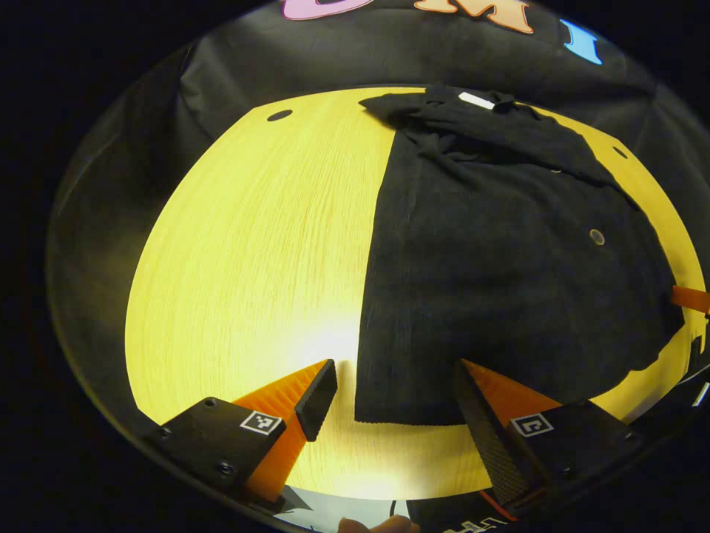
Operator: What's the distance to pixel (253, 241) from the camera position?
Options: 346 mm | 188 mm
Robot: 188 mm
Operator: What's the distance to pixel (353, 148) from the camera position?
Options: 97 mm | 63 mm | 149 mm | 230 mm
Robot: 230 mm
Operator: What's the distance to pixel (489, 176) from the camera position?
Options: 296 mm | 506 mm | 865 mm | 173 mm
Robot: 173 mm
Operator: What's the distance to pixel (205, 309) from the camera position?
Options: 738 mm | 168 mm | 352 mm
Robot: 168 mm
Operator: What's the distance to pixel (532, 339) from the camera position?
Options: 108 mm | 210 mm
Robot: 108 mm
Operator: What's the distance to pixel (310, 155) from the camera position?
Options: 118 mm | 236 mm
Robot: 236 mm
